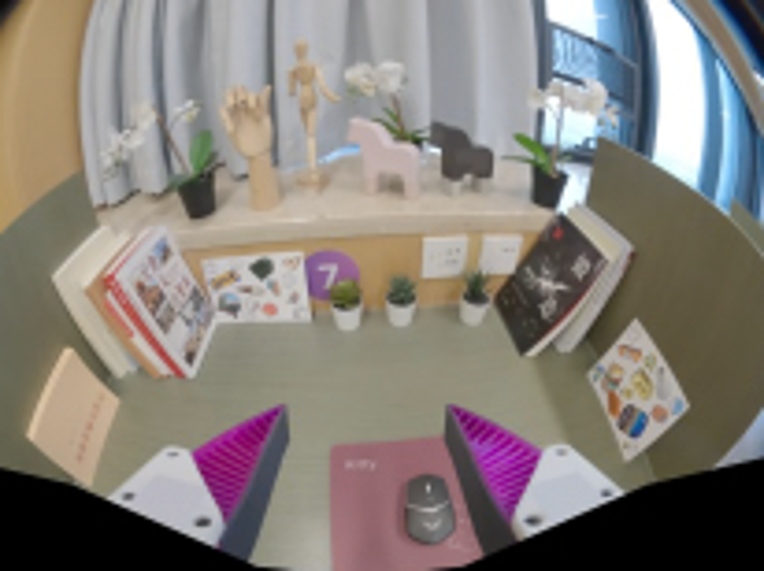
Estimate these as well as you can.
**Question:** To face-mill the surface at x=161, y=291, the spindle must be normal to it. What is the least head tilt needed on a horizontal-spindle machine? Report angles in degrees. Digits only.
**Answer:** 14

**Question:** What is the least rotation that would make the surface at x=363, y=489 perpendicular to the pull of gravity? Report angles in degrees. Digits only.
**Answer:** 1

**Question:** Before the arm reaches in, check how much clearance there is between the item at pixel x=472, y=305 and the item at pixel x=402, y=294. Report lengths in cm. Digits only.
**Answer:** 9.6

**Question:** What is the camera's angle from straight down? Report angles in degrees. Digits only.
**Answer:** 53

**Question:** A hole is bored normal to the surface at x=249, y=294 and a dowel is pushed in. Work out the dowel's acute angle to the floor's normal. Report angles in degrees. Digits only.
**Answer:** 80

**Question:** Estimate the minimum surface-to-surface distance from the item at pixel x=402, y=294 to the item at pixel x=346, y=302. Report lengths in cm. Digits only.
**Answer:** 5.4

